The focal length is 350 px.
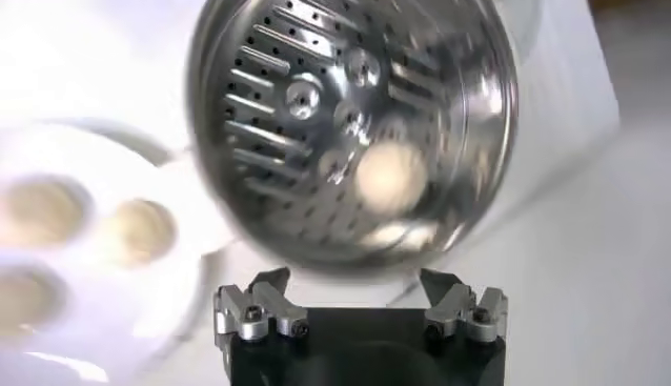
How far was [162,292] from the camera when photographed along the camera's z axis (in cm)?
45.2

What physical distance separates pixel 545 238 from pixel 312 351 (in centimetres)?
64.4

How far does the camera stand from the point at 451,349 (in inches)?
5.48

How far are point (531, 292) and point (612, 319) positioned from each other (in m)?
0.233

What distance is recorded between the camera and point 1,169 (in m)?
0.401

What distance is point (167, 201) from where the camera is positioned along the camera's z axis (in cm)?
43.7

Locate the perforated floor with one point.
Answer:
(305,99)

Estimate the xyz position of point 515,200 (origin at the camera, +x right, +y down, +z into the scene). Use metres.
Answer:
(0.325, 0.013, 0.614)

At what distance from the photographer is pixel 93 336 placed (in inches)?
16.97

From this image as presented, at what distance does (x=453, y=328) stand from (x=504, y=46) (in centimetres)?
29.9

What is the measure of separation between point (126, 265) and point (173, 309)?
0.270 feet

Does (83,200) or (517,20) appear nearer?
(83,200)

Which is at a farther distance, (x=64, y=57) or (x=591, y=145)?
(x=591, y=145)

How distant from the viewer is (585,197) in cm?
66.3

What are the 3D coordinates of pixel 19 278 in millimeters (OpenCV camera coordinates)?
(-371, 100, 405)

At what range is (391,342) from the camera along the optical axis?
0.142 metres

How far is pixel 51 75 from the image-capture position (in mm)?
411

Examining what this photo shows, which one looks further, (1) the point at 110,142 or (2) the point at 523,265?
(2) the point at 523,265
